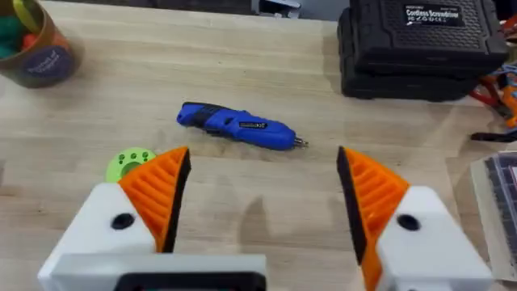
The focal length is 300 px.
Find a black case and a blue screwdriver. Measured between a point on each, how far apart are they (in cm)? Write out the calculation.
Black case: pixel (420, 40), depth ≈ 45.3 cm
Blue screwdriver: pixel (238, 125), depth ≈ 48.7 cm
Offset in the image plane ≈ 31.0 cm
Depth offset = 48.7 - 45.3 = 3.4 cm
Straight-line distance = √(offset in the image plane² + depth offset²) = √(31.0² + 3.4²) = 31.2 cm
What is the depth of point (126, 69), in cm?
56.8
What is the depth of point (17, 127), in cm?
52.3
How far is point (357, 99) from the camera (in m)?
0.557
